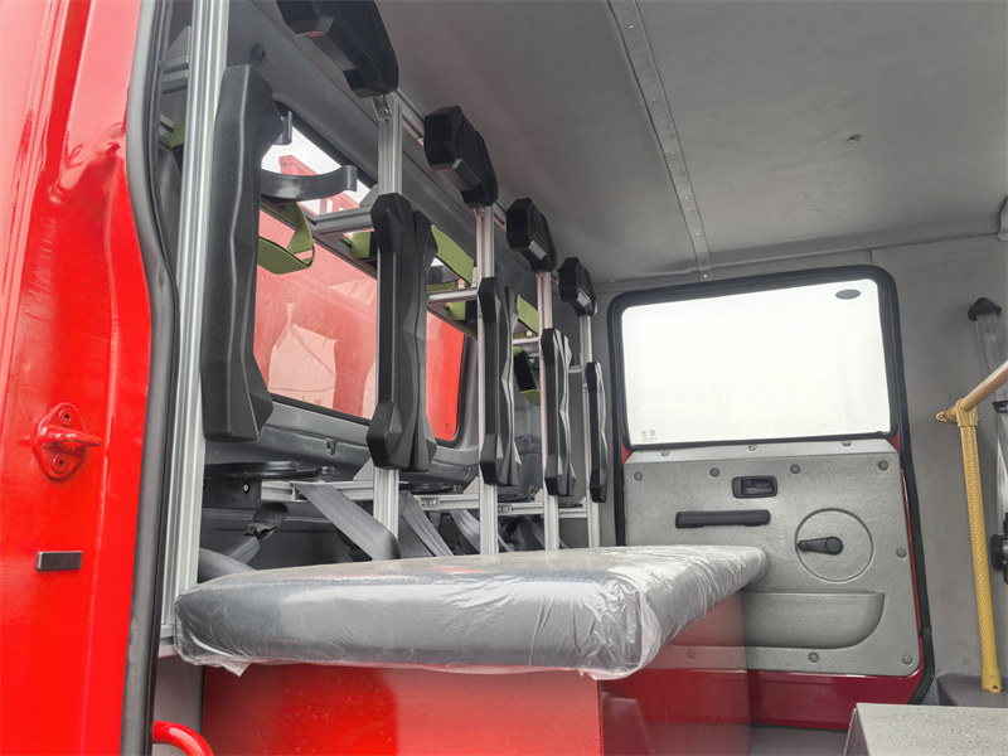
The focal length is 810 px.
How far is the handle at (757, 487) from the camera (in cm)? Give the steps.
Opposite edges: (731, 487), (777, 487)
Physical size: about 14.8 cm
Apparent size = 777 - 731 = 46 px
Depth = focal length * physical size / apparent size = 810 * 14.8 / 46 = 260.6 cm
